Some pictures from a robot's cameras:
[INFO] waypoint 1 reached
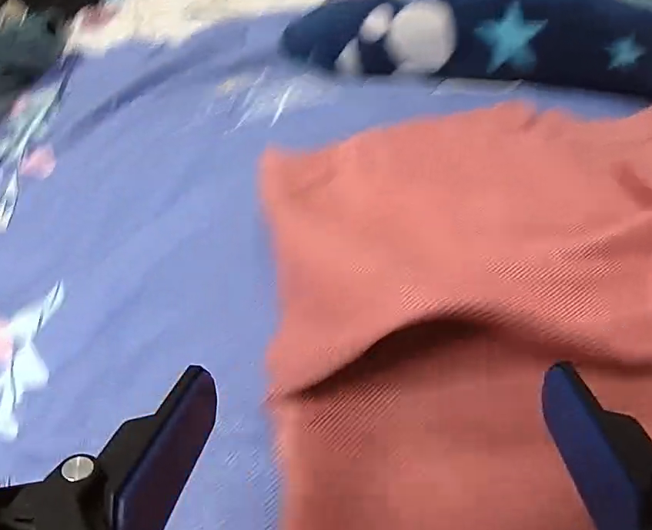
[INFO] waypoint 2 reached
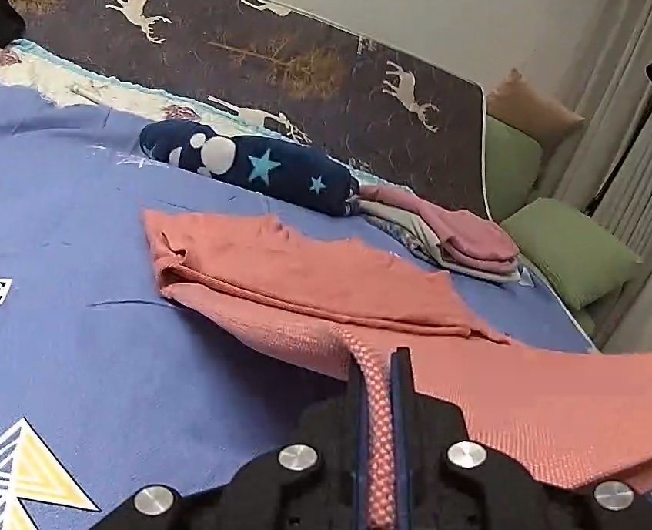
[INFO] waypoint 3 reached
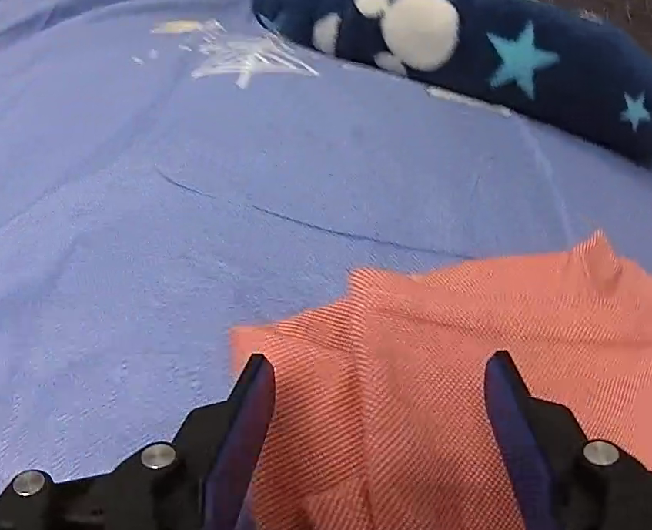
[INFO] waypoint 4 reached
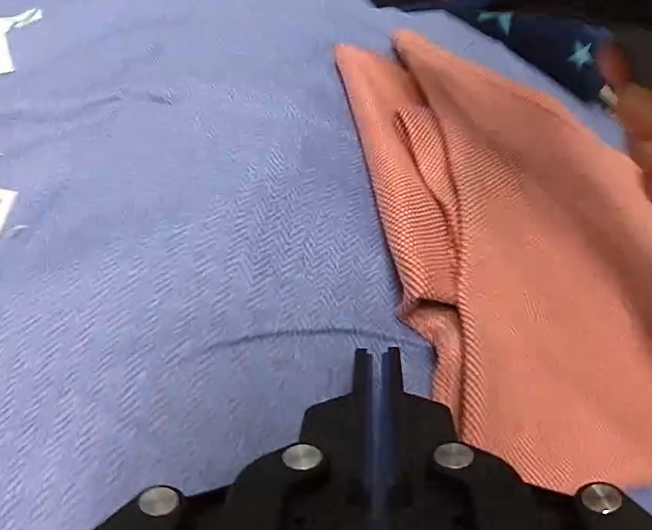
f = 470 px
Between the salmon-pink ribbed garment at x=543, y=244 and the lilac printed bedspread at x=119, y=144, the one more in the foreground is the lilac printed bedspread.
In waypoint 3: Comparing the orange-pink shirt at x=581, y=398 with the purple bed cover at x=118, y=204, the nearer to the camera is the orange-pink shirt.
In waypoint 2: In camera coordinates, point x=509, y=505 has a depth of 64 mm.
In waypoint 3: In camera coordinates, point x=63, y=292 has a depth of 174 mm.
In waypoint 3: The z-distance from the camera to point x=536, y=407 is 91 mm.
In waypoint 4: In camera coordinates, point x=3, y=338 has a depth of 112 mm.
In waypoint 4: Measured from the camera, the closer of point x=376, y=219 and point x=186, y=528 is point x=186, y=528.
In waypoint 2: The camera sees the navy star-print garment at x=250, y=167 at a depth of 735 mm.
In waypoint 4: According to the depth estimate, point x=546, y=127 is 267 mm from the camera.
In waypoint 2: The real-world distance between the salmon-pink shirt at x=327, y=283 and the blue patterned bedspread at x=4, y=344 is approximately 311 mm.
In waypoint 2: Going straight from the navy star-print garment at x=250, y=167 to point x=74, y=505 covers 604 mm.
